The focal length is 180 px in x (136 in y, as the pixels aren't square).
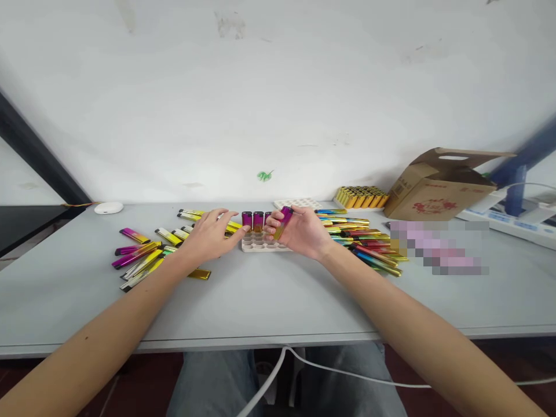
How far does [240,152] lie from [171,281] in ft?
1.243

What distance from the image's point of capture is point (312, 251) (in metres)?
0.298

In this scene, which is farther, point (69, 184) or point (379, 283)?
point (69, 184)

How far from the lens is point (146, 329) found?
0.675 feet

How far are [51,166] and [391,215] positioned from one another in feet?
2.788

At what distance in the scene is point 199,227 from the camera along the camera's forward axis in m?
0.299

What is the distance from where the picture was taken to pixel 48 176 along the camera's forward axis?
0.370m

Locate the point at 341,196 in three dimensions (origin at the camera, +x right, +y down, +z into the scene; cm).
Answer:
(17.3, -4.4, 55.1)

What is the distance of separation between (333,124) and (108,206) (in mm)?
618

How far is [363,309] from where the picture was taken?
0.880 feet

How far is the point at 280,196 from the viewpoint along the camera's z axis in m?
0.548

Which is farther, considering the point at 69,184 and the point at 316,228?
the point at 69,184

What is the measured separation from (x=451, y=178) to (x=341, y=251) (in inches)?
16.01

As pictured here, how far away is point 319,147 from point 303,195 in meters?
0.178

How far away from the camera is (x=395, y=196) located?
520mm

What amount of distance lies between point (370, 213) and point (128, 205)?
67.4cm

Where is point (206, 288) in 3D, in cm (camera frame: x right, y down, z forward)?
(-11.3, 16.5, 27.4)

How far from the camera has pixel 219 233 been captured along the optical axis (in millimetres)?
295

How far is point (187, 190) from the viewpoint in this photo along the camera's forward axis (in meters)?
0.480

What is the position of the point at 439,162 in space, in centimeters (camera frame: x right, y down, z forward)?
(35.8, -13.6, 47.7)

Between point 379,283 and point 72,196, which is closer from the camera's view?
point 379,283
